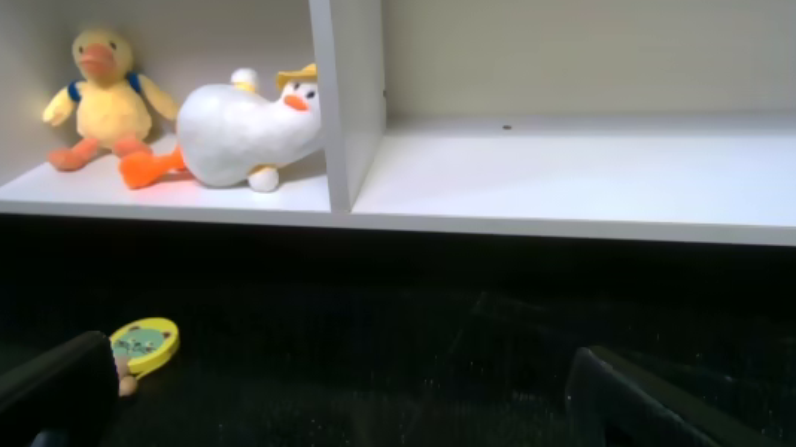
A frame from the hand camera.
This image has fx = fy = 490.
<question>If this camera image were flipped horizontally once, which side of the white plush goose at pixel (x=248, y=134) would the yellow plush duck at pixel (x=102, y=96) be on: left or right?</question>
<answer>right</answer>
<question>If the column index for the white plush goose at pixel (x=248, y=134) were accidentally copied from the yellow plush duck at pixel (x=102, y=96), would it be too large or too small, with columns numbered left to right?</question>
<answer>too small</answer>
